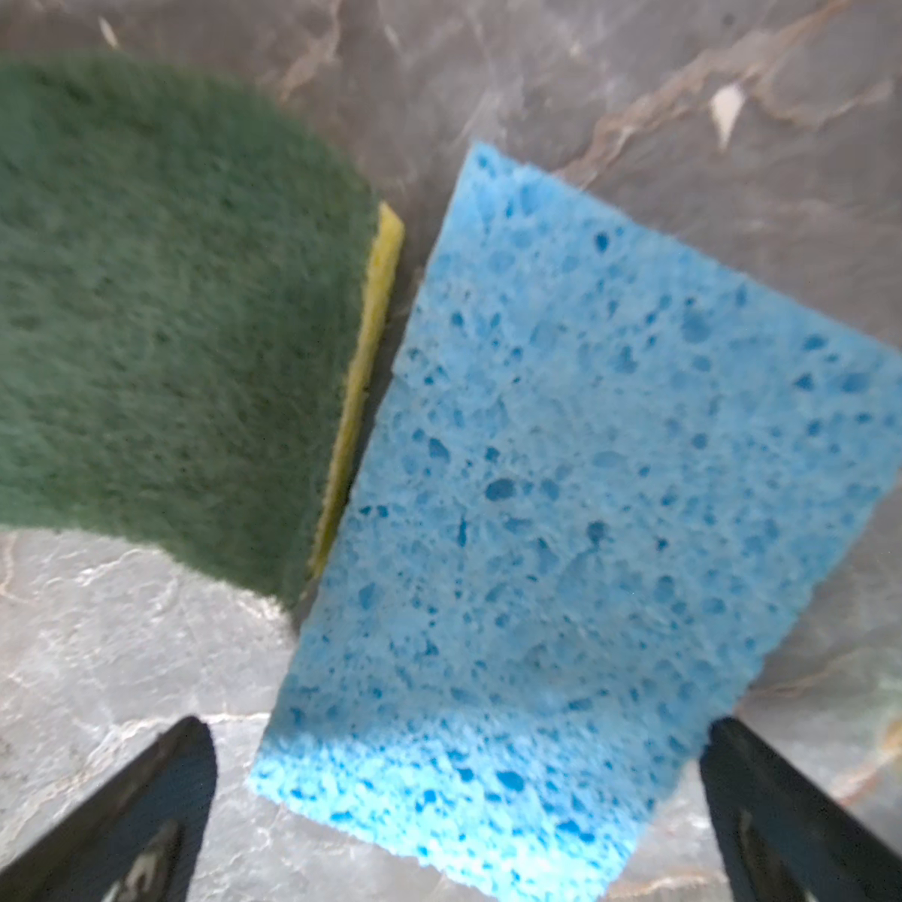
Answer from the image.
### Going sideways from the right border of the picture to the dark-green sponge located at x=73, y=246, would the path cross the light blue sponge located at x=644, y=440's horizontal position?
yes

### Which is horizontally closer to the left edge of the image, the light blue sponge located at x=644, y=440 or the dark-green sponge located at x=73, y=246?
the dark-green sponge

